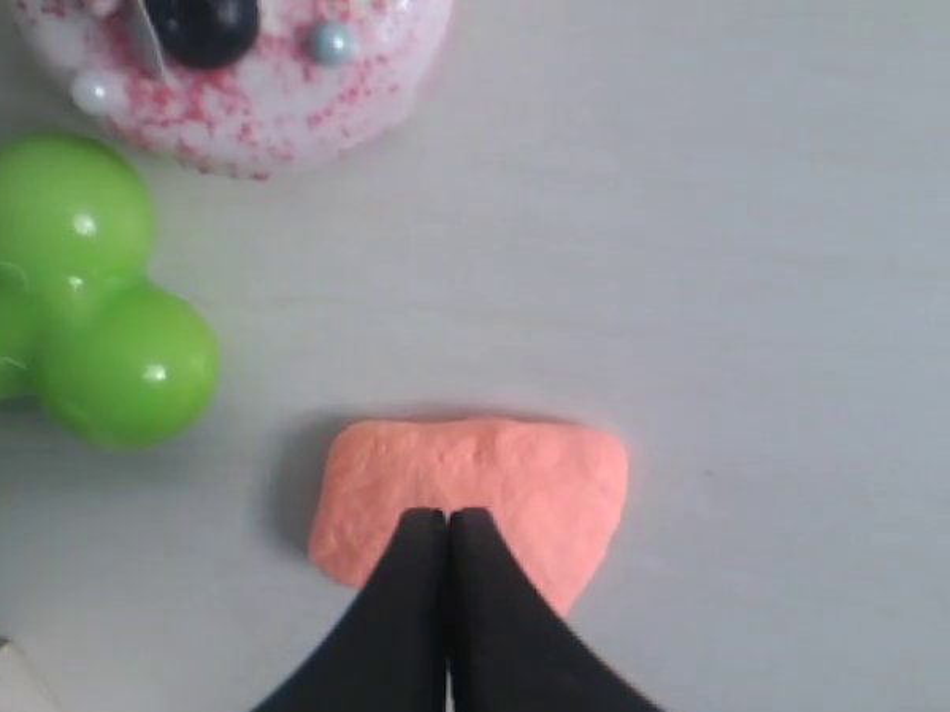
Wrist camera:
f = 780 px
Ignoring the half of the frame that the pink-and-white doughnut toy at (238, 72) is missing from, which half remains to look at, left or right? left
Which half of the frame is the better place to drop a tool that must not touch the green bone toy at (70, 303), right or left? right
To place a cup beside the green bone toy at (70, 303) on the side away from the pink-and-white doughnut toy at (238, 72), should it go right or left of the green bone toy at (70, 303) in the image? left
Tearing strips off a print of this image starting at its top, which of the green bone toy at (70, 303) or the pink-and-white doughnut toy at (238, 72) is torn away first? the pink-and-white doughnut toy
